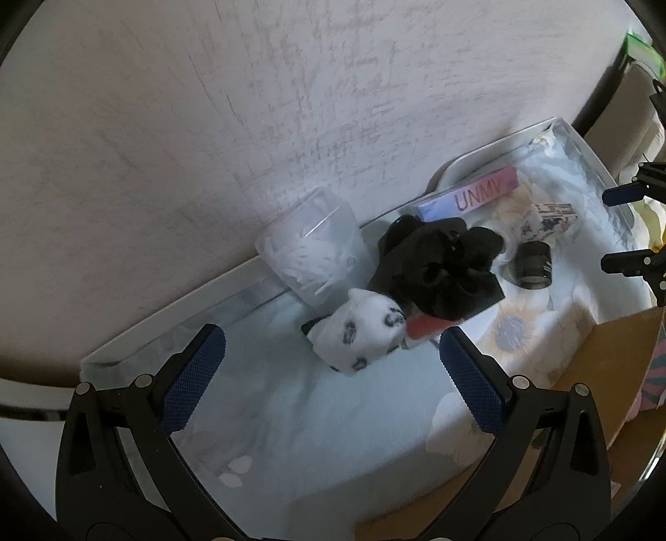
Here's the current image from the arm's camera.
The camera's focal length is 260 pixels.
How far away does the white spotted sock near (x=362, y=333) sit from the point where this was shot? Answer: 0.137 m
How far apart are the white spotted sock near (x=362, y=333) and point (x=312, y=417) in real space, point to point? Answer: 0.077 m
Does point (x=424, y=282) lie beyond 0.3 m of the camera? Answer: Nope
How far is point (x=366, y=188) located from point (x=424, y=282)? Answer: 0.071 m
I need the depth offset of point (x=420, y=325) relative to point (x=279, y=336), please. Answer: -0.030 m
